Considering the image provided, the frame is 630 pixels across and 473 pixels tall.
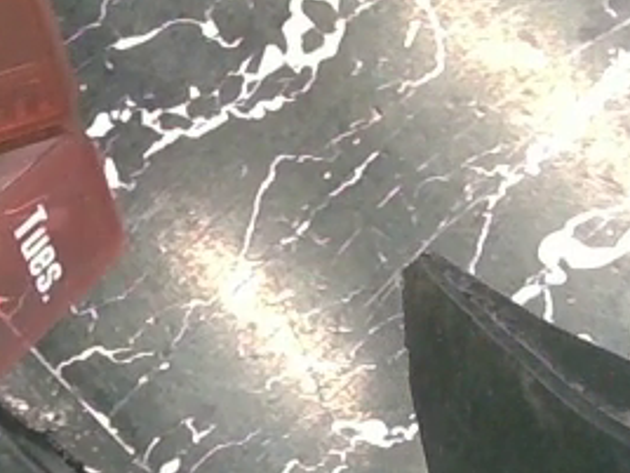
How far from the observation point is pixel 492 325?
0.378ft

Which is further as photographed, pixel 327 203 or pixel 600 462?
pixel 327 203

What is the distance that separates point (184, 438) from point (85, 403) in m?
0.044

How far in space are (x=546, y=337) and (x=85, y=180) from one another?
0.081 m

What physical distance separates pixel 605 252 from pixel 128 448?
20.2cm

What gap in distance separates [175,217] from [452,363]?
0.254m

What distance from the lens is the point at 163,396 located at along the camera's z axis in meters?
0.379

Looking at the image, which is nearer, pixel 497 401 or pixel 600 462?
pixel 600 462

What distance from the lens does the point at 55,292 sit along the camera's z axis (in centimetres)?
15.7

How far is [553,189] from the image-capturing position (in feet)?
1.170

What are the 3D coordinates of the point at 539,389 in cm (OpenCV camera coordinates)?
(2.2, 1.5, 9.8)

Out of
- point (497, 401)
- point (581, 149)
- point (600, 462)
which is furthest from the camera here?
point (581, 149)

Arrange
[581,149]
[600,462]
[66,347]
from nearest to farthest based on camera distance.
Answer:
[600,462], [581,149], [66,347]

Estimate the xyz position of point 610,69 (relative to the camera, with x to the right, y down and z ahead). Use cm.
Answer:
(10.6, -6.2, 35.0)

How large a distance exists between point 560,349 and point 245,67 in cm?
26.9

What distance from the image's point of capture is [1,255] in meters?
0.148

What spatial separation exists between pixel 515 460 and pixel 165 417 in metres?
0.292

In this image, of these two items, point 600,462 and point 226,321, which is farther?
point 226,321

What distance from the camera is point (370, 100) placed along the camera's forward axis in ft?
1.173

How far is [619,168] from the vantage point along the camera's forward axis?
0.354 meters

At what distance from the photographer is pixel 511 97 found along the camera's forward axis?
1.159 feet

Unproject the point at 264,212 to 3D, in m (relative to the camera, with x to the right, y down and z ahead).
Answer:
(-0.021, -0.010, 0.366)

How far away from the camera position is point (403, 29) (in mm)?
353
